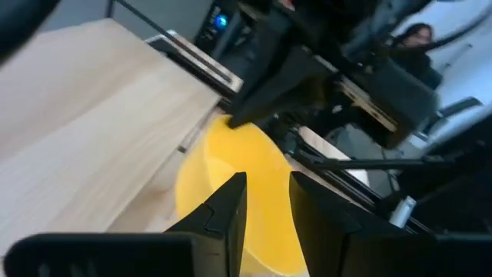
How far does the hand have to reach forward to get level with the yellow bowl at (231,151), in inches? -> 3.4 inches
sideways offset the yellow bowl vs gripper
In inches, please. -> 0.9 inches to the left
